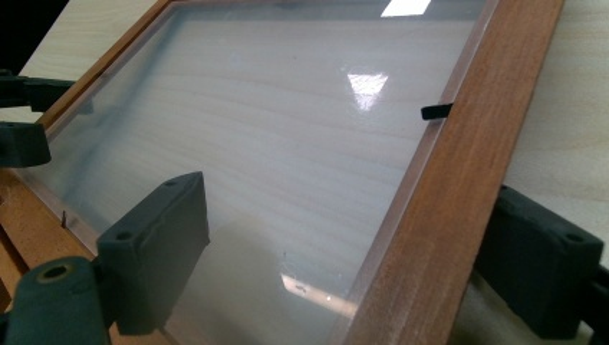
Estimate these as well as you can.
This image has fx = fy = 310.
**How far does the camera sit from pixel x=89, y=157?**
About 9.2 inches.

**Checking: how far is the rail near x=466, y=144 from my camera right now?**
About 2.8 inches.

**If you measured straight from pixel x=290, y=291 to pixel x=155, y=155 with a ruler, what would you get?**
About 5.1 inches.

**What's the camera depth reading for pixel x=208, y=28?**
About 8.8 inches.

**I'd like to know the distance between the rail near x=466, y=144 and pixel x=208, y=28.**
About 8.3 inches.

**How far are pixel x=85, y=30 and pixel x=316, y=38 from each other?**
About 12.4 inches.

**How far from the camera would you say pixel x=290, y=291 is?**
About 4.8 inches.

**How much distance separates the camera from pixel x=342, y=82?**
About 5.9 inches.

